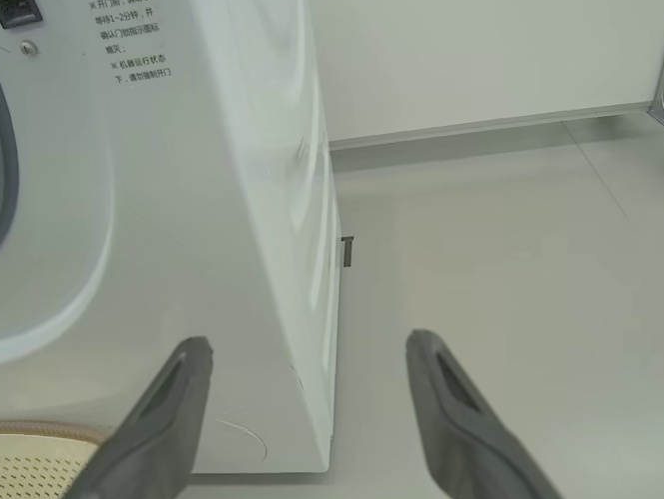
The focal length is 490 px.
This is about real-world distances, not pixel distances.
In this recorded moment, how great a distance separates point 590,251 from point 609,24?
1.174ft

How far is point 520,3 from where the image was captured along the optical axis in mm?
760

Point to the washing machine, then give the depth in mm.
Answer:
[192, 177], 276 mm

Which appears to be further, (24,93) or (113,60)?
(24,93)

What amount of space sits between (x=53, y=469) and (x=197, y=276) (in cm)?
32.4

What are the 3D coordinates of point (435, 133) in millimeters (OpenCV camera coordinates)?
(182, -202, 882)

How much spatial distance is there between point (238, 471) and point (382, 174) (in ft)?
2.051

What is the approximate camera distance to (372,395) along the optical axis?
0.587 m

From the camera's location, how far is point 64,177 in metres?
0.303

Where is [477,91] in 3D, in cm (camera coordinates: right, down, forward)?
(24.1, -26.0, 83.8)

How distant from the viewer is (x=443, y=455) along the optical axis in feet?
0.271

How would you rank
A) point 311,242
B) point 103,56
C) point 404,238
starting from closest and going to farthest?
1. point 103,56
2. point 311,242
3. point 404,238

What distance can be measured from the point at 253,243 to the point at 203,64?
10.8 centimetres

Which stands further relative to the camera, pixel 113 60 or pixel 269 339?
pixel 269 339

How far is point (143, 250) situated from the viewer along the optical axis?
310 millimetres

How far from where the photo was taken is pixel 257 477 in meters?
0.523

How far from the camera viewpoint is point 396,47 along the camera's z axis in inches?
31.08

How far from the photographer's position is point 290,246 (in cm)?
38.1
